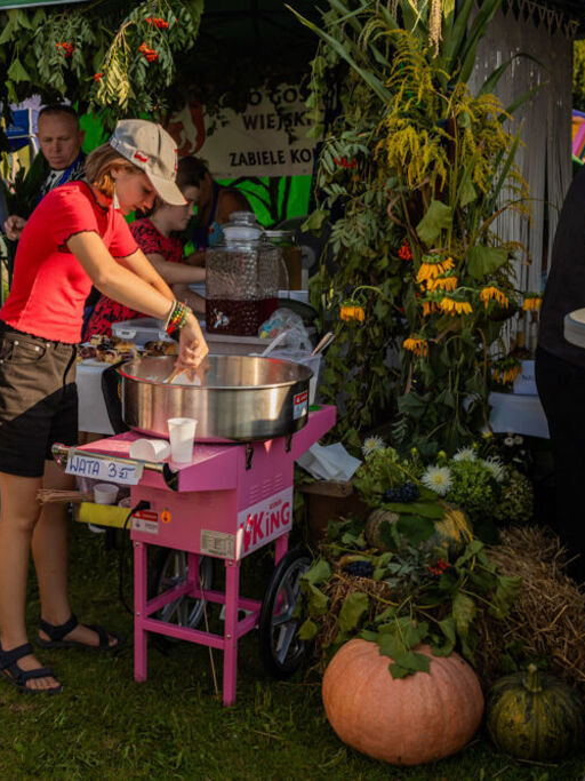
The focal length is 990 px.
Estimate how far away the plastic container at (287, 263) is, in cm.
536.7
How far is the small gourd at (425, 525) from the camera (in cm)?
344.1
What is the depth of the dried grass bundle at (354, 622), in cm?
332.8
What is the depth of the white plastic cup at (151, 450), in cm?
295.5
